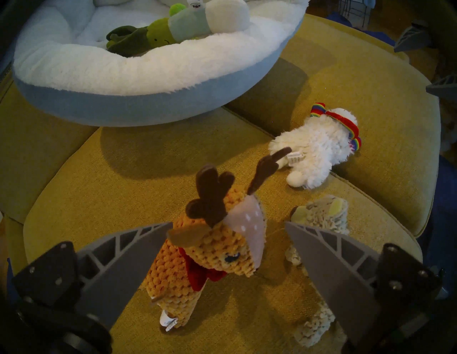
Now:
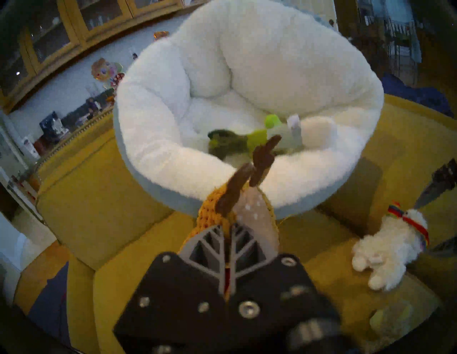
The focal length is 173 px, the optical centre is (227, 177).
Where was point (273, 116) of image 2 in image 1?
[179, 4]
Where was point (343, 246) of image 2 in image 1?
[261, 147]
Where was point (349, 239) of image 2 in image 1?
[268, 141]
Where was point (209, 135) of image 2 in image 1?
[107, 36]
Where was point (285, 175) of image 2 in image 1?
[181, 55]
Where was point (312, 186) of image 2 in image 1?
[215, 68]
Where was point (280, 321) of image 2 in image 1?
on the gripper
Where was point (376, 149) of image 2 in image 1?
[304, 57]
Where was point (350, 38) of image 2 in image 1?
out of view
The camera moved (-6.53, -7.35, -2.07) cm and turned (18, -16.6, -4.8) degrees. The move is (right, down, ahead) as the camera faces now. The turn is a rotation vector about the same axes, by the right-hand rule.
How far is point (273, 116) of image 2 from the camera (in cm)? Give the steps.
Match in image 1: (179, 4)
Lens distortion: too large to triangulate
Depth by eye ≈ 32.1 cm
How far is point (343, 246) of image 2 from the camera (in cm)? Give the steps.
Match in image 1: (261, 147)
Lens distortion: too large to triangulate
Depth by eye ≈ 27.5 cm
